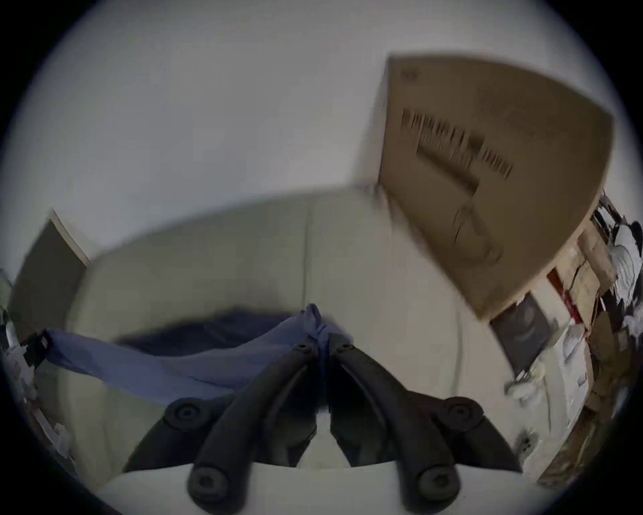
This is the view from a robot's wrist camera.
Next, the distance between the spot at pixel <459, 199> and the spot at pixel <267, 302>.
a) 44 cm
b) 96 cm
a
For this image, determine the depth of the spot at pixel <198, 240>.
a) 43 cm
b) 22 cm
a
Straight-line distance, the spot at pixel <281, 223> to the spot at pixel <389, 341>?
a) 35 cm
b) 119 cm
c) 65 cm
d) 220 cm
a
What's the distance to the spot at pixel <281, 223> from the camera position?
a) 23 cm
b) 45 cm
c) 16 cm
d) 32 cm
b
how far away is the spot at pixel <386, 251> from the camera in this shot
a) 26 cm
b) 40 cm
b
